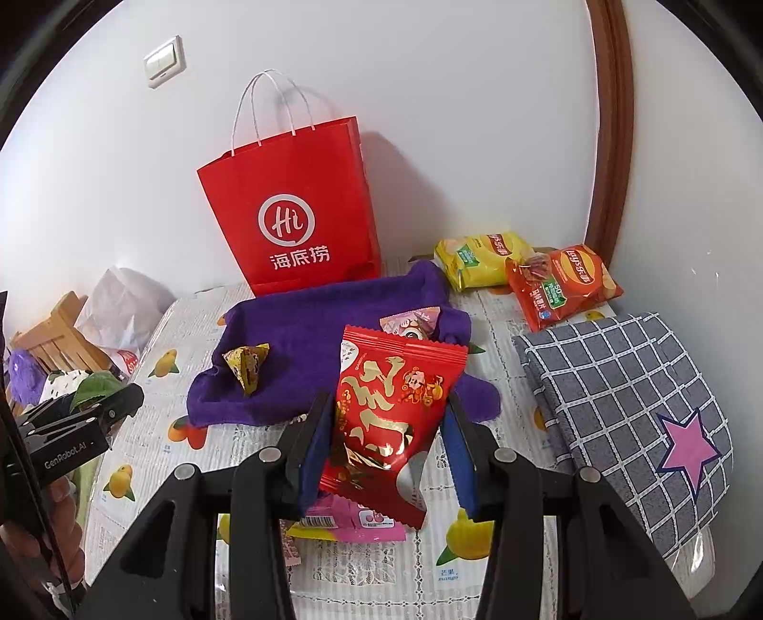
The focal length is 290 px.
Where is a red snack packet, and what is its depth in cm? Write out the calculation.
Location: (396, 382)
Endpoints: (336, 414), (434, 436)
Size in pixels = √((434 − 336)² + (436 − 414)²) = 100 px
Real size ≈ 3.8 cm
Depth = focal length × real size ÷ size in pixels = 290 × 3.8 ÷ 100 = 11.0 cm
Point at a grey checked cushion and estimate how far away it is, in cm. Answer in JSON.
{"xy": [605, 379], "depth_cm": 27.3}
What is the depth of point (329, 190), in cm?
35.1
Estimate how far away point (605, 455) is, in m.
0.21
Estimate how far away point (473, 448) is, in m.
0.08
